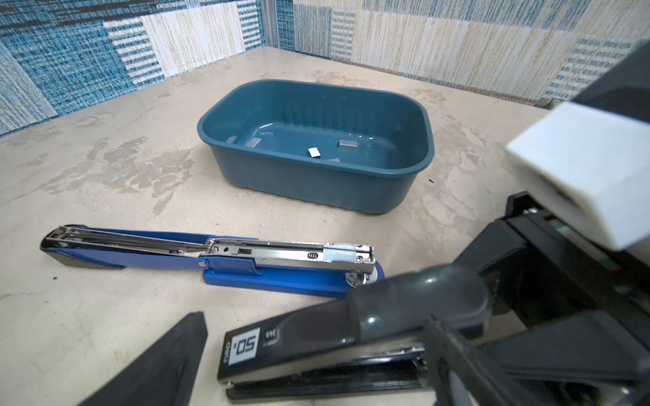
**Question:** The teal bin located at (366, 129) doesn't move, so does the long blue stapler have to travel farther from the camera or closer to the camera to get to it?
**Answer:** farther

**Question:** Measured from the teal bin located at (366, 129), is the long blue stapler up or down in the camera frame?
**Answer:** down

